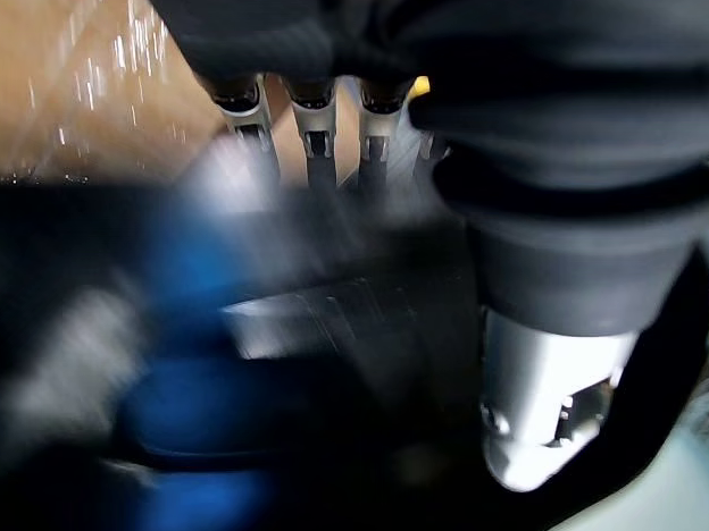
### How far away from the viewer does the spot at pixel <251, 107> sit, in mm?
It's about 124 mm away.

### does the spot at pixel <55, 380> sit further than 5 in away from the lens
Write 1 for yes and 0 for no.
1

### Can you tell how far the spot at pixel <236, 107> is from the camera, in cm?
12.1 cm, roughly.

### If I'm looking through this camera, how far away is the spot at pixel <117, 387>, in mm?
178 mm from the camera.

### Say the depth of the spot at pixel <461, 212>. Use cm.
6.1 cm from the camera.

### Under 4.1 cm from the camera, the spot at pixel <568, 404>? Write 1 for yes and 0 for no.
0

